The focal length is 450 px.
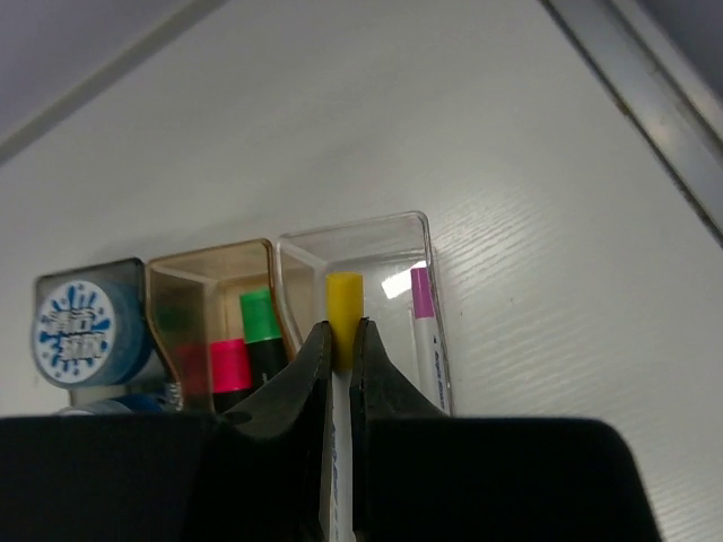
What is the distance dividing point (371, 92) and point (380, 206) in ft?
0.268

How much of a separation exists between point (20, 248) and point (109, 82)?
158 mm

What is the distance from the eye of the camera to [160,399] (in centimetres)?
26.9

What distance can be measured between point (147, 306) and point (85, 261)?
0.138 metres

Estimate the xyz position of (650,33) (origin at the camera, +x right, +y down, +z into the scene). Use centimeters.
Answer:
(17.4, -14.6, 26.8)

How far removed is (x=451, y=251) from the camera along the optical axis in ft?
0.894

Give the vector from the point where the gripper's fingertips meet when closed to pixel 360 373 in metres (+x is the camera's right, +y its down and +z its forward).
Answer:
(0.005, 0.002, -0.051)

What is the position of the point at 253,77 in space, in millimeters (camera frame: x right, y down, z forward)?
(-82, -147, 332)

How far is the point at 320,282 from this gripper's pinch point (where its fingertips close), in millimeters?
139

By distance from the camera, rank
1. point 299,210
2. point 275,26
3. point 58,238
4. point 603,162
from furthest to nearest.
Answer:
1. point 58,238
2. point 275,26
3. point 299,210
4. point 603,162

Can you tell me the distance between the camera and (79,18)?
0.346 m

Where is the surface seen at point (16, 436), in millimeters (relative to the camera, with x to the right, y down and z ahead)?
(-26, 12, 33)

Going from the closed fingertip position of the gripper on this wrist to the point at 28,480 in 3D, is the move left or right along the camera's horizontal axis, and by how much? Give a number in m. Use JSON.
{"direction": "left", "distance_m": 0.019}

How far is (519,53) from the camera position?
0.920ft

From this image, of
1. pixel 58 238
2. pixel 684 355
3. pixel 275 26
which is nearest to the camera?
pixel 684 355

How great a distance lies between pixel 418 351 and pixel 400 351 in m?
0.011

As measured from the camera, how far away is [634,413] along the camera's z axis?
0.236m

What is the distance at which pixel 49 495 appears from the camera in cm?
3.1

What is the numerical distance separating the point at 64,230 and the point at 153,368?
17.2cm

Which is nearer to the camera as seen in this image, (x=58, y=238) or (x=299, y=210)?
(x=299, y=210)

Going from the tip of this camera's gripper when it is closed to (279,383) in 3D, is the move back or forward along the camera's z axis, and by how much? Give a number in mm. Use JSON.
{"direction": "back", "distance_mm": 56}

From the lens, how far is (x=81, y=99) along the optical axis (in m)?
0.380

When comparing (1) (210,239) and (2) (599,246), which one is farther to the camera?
(1) (210,239)

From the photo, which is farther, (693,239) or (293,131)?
(293,131)

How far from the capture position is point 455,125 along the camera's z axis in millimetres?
284

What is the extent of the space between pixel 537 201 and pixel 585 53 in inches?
3.92

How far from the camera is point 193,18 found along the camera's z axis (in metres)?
0.361
